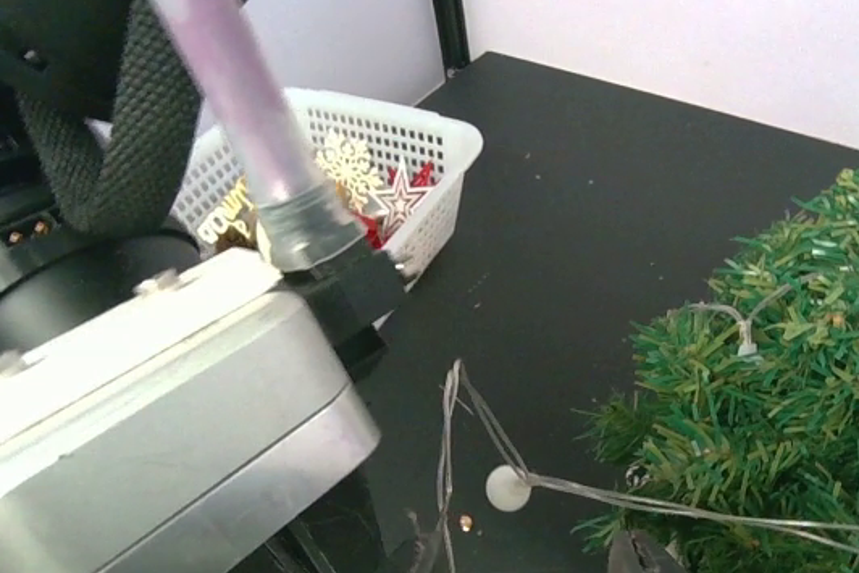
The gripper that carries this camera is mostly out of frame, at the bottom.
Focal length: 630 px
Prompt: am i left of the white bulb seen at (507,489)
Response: No.

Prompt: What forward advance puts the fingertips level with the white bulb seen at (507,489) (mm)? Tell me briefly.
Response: About 297 millimeters.

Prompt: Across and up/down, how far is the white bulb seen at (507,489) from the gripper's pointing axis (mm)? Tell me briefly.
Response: You'd move 10 millimeters to the left and 223 millimeters down.

